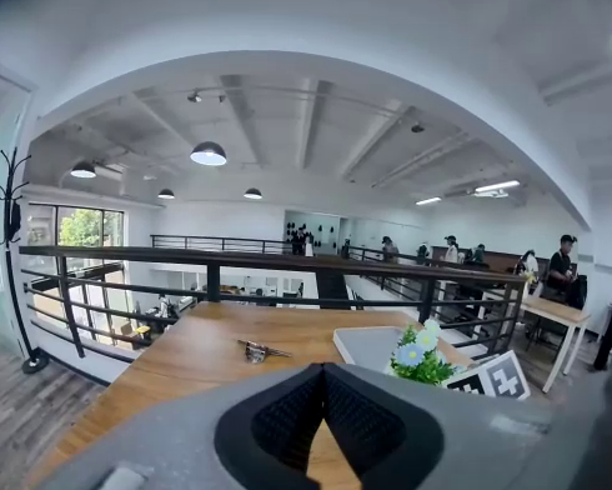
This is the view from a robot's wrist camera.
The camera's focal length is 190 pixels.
Q: What is the depth value of the spot at pixel 396,135? Answer in a sentence.
A: The spot at pixel 396,135 is at a depth of 4.0 metres.
Q: Of the spot at pixel 439,180 and the spot at pixel 189,385, which lies nearer to the camera? Answer in a sentence.
A: For the spot at pixel 439,180 versus the spot at pixel 189,385, closer to the camera is the spot at pixel 189,385.
Q: Which is nearest the camera out of the spot at pixel 292,105 and the flower at 420,353? Answer in a sentence. (Use missing if it's out of view.)
A: Comparing the spot at pixel 292,105 and the flower at 420,353, the smaller distance from the camera belongs to the flower at 420,353.
